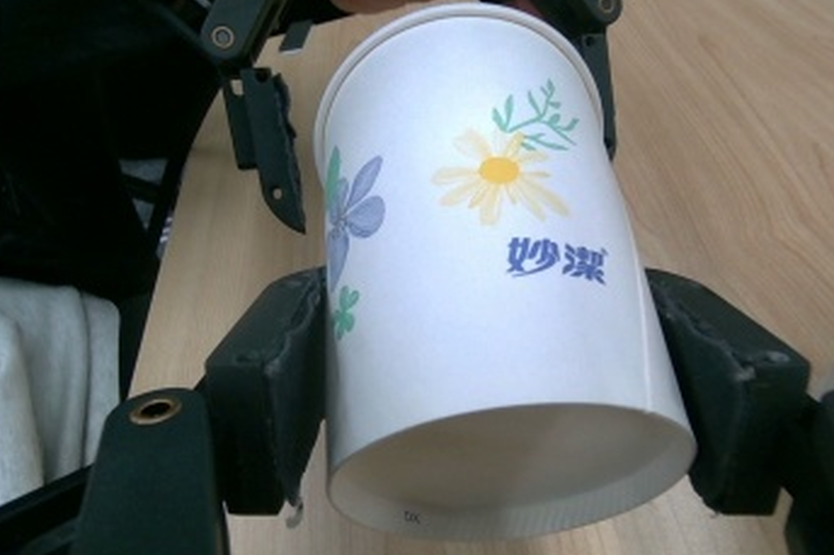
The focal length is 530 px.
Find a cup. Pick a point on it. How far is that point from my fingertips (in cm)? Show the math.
Where the fingertips would meet: at (479, 309), depth: about 11.2 cm
Cup: at (495, 306), depth: about 6.8 cm
Ahead = object depth - fingertip depth = 6.8 - 11.2 = -4.4 cm
Right of the fingertips: about -0.1 cm
Down from the fingertips: about -0.3 cm
Total distance = sqrt(ahead^2 + right^2 + down^2) = sqrt((-4.4)^2 + (-0.1)^2 + (-0.3)^2) = 4.4 cm
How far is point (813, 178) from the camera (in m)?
0.249
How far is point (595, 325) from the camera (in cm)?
6.9
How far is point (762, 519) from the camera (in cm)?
16.7
